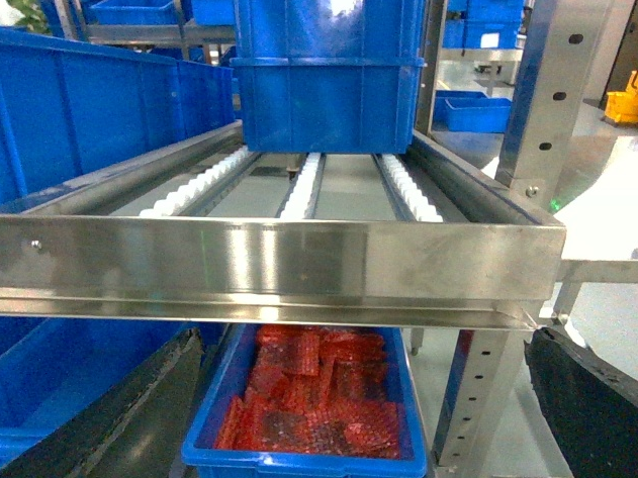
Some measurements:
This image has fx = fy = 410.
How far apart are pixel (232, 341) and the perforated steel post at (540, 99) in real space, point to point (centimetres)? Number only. 67.4
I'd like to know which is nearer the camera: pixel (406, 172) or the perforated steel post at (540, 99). perforated steel post at (540, 99)
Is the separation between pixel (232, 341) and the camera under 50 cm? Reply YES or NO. NO
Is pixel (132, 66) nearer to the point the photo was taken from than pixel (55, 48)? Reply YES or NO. NO
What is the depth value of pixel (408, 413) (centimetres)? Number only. 64.4
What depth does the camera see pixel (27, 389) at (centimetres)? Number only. 82.0
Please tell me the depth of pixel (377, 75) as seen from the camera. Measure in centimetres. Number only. 73.1
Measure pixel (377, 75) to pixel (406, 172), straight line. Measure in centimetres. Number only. 19.0
